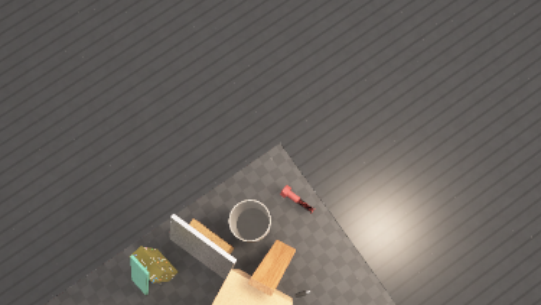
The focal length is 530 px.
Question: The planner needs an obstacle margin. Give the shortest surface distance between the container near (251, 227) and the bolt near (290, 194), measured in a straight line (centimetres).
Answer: 5.3 cm.

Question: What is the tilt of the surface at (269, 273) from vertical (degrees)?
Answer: 23 degrees.

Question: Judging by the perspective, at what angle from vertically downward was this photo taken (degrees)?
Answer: 13 degrees.

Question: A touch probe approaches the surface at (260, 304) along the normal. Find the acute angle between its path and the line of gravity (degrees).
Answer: 0 degrees.

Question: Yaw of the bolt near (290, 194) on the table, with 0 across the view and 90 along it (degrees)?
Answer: 36 degrees.

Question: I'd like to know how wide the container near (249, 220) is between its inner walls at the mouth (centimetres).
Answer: 8.7 cm.

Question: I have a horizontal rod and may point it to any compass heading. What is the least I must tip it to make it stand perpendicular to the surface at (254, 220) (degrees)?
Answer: 90 degrees.

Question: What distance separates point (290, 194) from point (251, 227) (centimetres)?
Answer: 12.1 cm.

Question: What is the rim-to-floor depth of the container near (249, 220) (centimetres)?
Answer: 10.1 cm.

